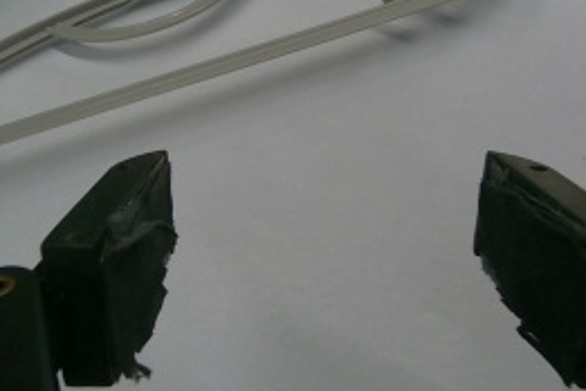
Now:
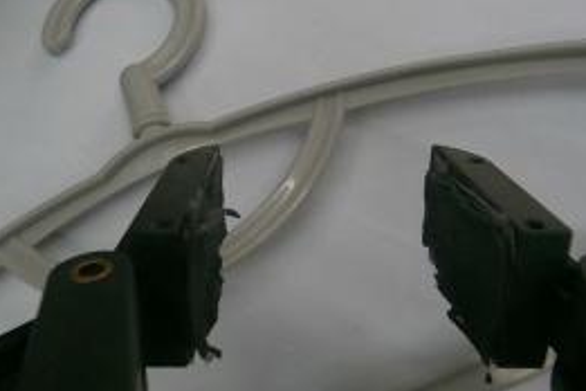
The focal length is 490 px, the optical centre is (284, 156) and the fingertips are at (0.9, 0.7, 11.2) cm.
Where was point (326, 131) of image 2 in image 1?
out of view
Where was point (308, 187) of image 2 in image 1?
out of view
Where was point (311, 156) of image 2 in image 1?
out of view
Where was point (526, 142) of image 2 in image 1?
out of view
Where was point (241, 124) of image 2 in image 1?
out of view
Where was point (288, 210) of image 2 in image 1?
[212, 6]
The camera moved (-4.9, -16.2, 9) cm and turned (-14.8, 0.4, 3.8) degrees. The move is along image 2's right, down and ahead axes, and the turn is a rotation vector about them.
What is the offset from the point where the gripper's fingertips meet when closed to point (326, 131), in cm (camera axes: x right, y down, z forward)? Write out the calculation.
In image 1: out of view, so can't triangulate
Depth ~ 15.1 cm
Right of the camera = (x - centre x) * depth / focal length = (326 - 284) * 15.1 / 490 = 1.3 cm
Down from the camera = (y - centre y) * depth / focal length = (131 - 156) * 15.1 / 490 = -0.8 cm
From the fingertips = (right, down, depth) - fingertips = (1.3, -0.8, 15.1) - (0.9, 0.7, 11.2) = (0.4, -1.5, 3.9) cm
Between the fingers? no
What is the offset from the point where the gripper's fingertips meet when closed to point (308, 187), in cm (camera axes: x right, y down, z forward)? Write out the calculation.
In image 1: out of view, so can't triangulate
Depth ~ 14.9 cm
Right of the camera = (x - centre x) * depth / focal length = (308 - 284) * 14.9 / 490 = 0.7 cm
Down from the camera = (y - centre y) * depth / focal length = (187 - 156) * 14.9 / 490 = 0.9 cm
From the fingertips = (right, down, depth) - fingertips = (0.7, 0.9, 14.9) - (0.9, 0.7, 11.2) = (-0.2, 0.2, 3.7) cm
Between the fingers? no
